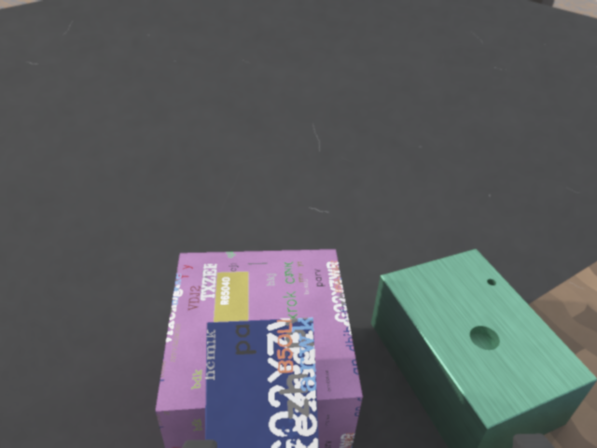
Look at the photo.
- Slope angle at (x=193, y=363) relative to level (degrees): 0 degrees
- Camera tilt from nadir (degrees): 50 degrees
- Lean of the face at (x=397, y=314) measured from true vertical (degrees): 0 degrees
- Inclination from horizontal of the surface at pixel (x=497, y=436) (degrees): 90 degrees
